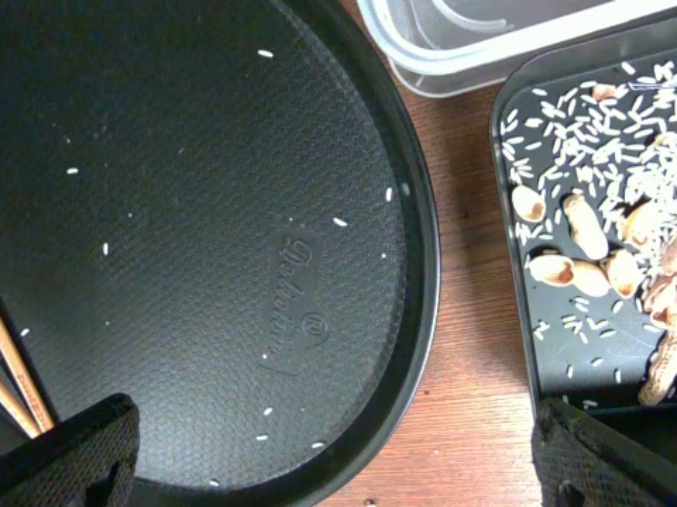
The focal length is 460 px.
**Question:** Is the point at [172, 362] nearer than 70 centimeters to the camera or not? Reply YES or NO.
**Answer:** YES

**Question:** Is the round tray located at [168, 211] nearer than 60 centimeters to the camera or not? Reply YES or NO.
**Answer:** YES

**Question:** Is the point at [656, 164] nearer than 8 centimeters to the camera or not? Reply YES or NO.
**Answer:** NO

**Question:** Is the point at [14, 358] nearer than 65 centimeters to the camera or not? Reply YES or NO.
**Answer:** YES

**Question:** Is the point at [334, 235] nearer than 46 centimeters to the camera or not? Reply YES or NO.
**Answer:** YES

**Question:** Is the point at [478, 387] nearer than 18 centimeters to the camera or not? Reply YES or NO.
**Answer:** NO

